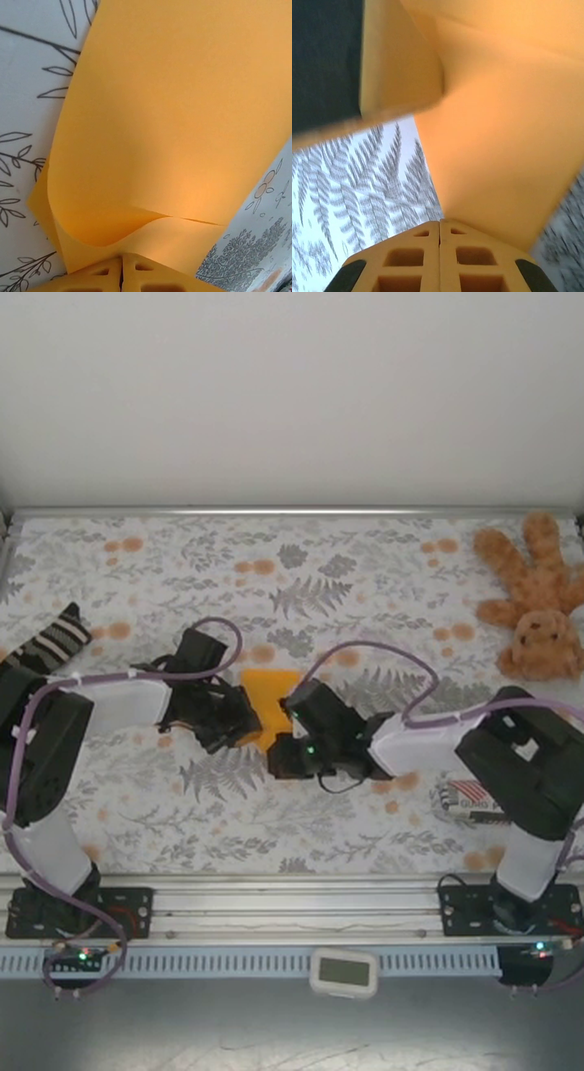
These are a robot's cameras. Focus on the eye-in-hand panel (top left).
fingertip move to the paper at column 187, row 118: 0.018m right, then 0.051m up, then 0.004m forward.
